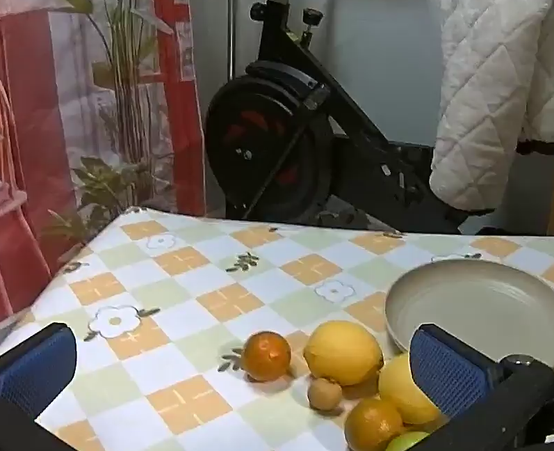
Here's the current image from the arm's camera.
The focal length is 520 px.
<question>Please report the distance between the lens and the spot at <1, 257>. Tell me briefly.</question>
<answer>37.2 in from the camera.</answer>
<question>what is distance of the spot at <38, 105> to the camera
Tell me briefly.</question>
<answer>Approximately 36.8 in.</answer>
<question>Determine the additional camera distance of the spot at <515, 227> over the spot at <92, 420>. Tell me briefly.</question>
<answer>Approximately 40.9 in.</answer>
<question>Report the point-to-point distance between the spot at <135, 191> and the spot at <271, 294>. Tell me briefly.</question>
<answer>28.6 in</answer>
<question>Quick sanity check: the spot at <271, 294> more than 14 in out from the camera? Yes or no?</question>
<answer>yes</answer>
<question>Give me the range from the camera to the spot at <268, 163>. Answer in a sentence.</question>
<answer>That's 59.9 in.</answer>
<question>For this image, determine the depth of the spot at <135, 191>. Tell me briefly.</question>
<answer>Maybe 47.1 in.</answer>
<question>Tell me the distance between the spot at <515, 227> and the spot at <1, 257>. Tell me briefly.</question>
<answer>Looks like 53.6 in.</answer>
